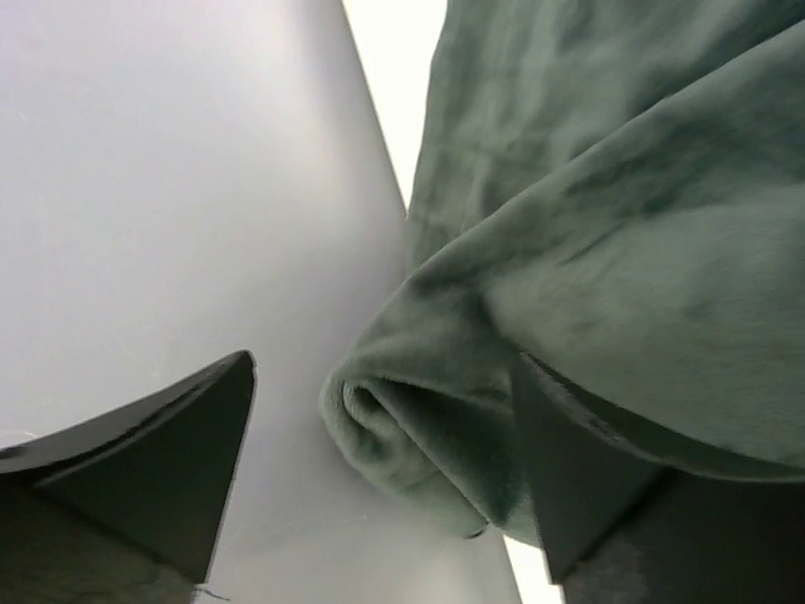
distance from fingertips to the cloth at (415, 429) = 11.6 centimetres
